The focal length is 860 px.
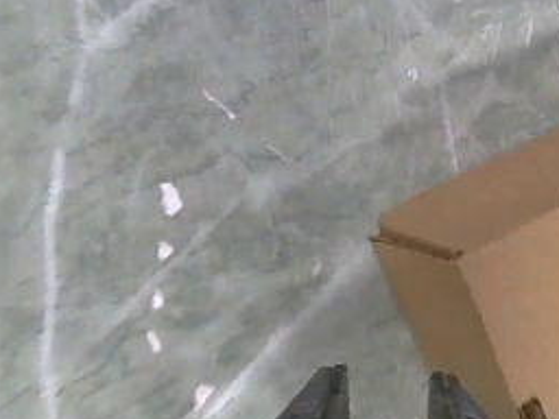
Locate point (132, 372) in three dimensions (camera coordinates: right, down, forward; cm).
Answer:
(-3.1, 3.5, 18.6)

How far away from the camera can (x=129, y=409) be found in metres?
0.19

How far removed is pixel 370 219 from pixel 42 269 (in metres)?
0.07

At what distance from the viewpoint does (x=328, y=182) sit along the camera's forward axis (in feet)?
0.63

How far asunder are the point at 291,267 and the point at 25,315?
56mm

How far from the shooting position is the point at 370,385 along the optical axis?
0.20 metres

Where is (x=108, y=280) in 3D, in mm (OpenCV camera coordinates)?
(-35, 15, 184)

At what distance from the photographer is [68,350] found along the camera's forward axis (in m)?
0.18

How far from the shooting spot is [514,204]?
0.16 m

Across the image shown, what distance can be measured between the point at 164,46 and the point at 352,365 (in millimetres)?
81

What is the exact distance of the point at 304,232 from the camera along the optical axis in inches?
7.58

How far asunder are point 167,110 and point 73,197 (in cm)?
2.6

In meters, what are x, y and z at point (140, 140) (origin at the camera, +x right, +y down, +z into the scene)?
(-0.028, -0.014, 0.184)

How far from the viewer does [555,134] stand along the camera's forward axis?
0.646 ft

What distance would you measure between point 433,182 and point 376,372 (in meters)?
0.05

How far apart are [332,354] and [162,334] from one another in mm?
39

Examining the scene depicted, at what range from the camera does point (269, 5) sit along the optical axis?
0.19 meters

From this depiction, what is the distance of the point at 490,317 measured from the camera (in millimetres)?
146
